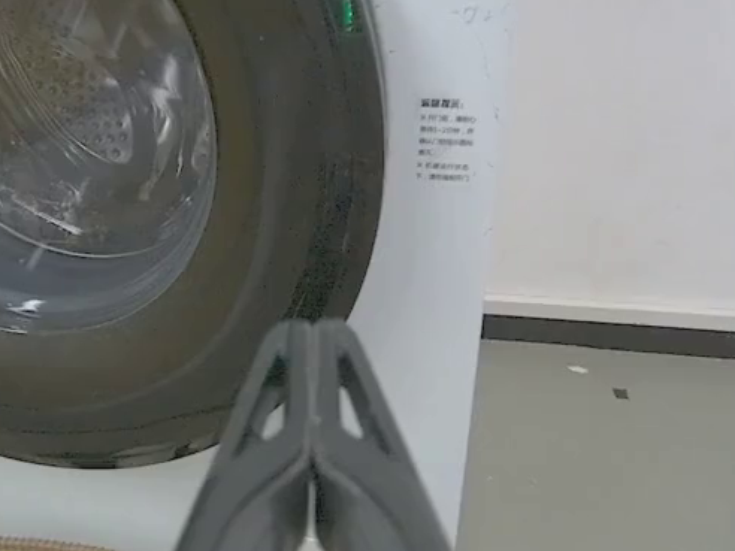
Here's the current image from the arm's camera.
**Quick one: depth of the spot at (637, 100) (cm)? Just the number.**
89.2

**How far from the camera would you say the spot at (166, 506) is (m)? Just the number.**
0.573

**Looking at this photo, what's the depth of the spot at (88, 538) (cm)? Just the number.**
60.9

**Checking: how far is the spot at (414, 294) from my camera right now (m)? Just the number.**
0.450

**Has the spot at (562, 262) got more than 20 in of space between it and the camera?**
Yes

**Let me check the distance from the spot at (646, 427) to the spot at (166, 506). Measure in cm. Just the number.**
61.3

